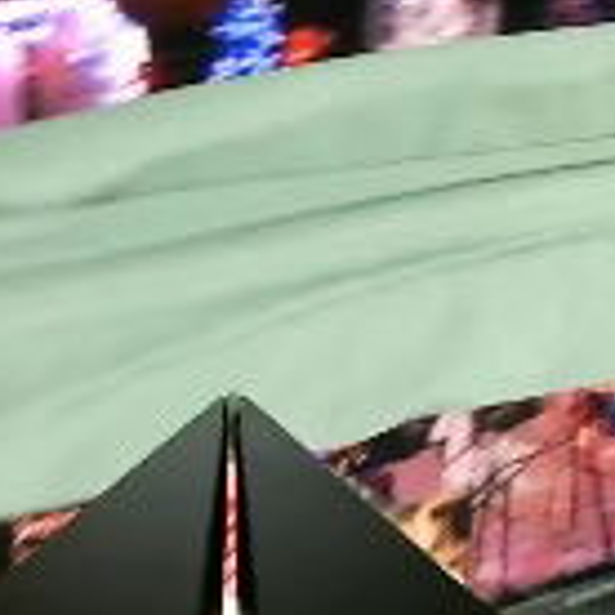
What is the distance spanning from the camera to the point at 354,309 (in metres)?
0.379

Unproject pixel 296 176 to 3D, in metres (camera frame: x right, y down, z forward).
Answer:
(-0.004, -0.044, 0.359)

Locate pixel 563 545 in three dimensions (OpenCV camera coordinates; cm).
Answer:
(11.7, 11.0, 50.6)

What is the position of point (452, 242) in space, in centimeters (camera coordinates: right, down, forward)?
(5.2, -2.3, 39.1)

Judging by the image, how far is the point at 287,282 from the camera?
1.179 feet

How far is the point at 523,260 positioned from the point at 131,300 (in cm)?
15.7

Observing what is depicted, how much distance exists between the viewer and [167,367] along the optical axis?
0.350m

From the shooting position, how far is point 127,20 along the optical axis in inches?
13.48

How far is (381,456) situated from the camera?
1.446 ft

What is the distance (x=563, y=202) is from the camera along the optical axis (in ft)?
1.345

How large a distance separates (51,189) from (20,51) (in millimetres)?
50

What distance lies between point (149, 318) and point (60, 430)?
46 mm

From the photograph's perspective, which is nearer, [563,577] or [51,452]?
[51,452]

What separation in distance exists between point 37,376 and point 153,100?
9.4cm

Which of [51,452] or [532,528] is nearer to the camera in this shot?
[51,452]

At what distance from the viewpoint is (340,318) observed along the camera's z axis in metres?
0.377

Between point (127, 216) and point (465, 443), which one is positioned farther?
point (465, 443)

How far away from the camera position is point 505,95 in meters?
0.389

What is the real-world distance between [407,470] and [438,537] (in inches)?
1.65

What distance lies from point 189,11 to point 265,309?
10.2 cm

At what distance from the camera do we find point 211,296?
1.140 ft
